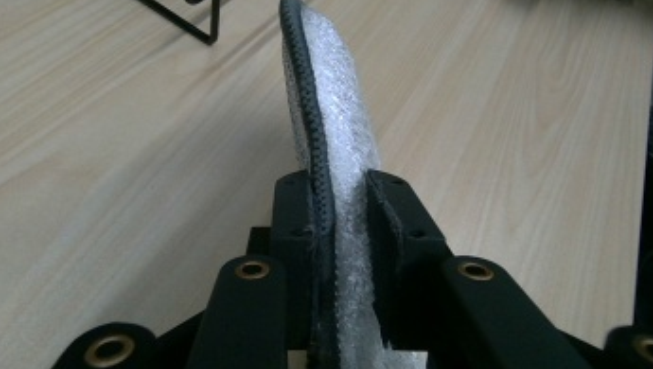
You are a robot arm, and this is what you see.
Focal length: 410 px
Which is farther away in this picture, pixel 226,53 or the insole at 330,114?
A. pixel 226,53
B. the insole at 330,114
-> A
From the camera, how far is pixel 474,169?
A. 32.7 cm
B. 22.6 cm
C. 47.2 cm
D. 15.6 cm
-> B
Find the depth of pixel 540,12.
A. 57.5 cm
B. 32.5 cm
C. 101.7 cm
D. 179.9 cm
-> B
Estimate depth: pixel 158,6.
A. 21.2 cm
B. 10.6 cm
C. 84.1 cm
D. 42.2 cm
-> A
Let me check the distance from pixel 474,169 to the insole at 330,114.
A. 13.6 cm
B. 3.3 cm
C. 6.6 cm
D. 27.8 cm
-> A
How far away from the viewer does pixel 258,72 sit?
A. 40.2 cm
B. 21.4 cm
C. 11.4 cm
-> B
